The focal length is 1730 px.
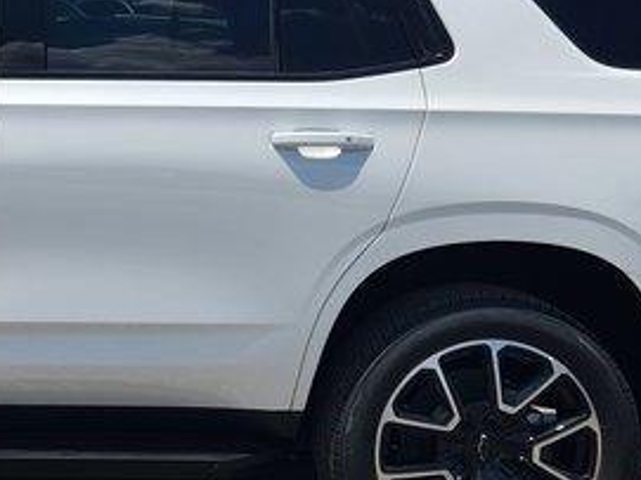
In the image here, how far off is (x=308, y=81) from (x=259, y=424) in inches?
34.9

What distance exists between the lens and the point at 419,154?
449 centimetres

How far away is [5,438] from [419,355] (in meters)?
1.06

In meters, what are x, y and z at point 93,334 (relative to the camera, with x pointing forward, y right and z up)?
(4.31, -0.56, -0.24)

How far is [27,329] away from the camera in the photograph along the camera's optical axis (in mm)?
4267

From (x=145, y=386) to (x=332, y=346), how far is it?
0.52m

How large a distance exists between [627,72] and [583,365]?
766 mm

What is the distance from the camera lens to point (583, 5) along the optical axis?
15.5ft

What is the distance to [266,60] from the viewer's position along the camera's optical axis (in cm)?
447

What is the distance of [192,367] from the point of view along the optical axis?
439 centimetres

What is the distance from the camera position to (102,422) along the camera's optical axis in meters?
4.42

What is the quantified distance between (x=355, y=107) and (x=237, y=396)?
788 millimetres

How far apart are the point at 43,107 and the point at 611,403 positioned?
5.34 ft

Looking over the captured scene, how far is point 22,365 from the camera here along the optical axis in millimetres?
4282

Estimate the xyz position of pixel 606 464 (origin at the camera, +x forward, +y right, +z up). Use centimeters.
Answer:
(466, 71, -57)

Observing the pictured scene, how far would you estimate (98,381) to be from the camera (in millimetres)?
4351

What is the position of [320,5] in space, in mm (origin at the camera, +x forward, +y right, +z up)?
(4552, -3, 604)

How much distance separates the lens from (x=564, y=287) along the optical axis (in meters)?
4.85
